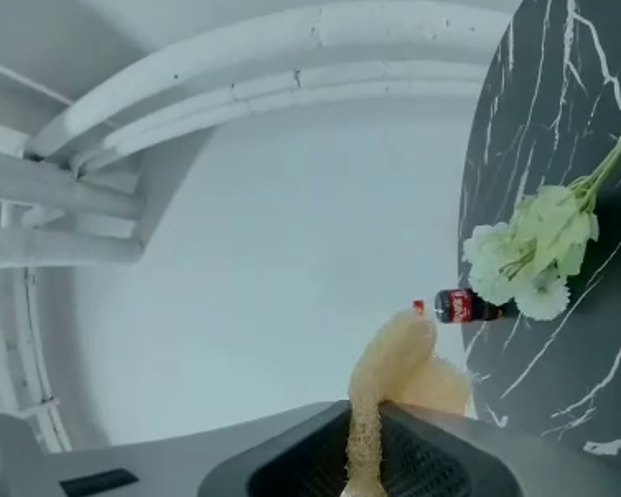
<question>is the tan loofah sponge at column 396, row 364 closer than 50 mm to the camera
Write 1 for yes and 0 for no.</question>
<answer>0</answer>
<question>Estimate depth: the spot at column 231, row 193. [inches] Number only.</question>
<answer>38.6</answer>
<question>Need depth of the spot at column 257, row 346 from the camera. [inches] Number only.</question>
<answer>35.7</answer>
